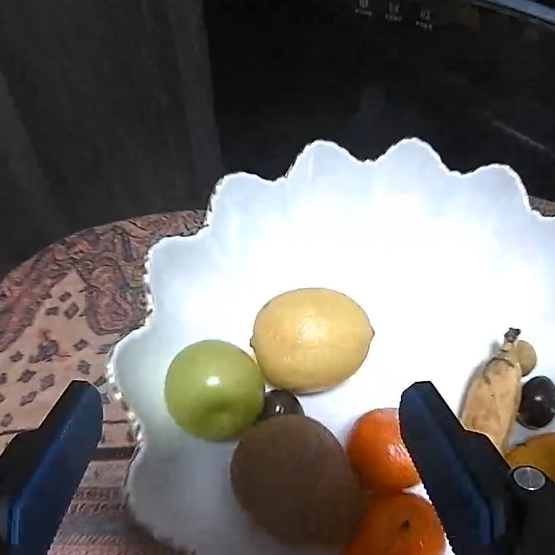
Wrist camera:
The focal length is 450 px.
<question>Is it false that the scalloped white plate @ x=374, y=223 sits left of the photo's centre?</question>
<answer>yes</answer>
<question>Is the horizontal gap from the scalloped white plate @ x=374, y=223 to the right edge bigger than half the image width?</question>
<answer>no</answer>
